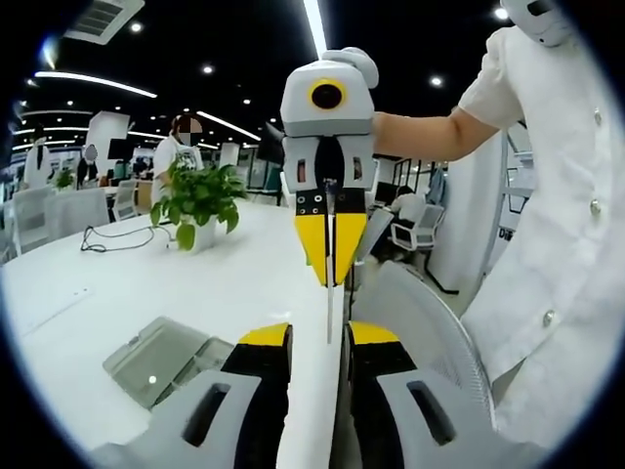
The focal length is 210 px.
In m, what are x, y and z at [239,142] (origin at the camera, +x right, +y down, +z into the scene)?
(-2.071, -2.444, 4.854)

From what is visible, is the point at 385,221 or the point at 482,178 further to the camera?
the point at 482,178

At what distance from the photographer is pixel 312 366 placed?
273 mm

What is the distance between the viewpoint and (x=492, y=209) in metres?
1.387

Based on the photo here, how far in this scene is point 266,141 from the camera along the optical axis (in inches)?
74.01

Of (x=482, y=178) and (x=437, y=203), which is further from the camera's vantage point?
(x=437, y=203)

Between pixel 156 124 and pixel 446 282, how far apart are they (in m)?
6.706

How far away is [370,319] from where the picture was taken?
0.335 meters

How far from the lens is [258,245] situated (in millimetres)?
775

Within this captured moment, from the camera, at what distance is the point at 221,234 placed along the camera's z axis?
838mm

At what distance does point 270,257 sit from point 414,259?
96.19 inches

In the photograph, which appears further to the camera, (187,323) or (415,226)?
(415,226)

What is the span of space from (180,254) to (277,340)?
64.1cm

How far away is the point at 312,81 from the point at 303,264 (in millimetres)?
598

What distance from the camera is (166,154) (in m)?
1.146

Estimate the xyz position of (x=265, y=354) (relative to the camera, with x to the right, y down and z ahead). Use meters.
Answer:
(-0.022, 0.051, 0.074)

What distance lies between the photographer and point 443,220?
88.21 inches

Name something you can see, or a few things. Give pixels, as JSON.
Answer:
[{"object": "clear divider", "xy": [330, 308]}]
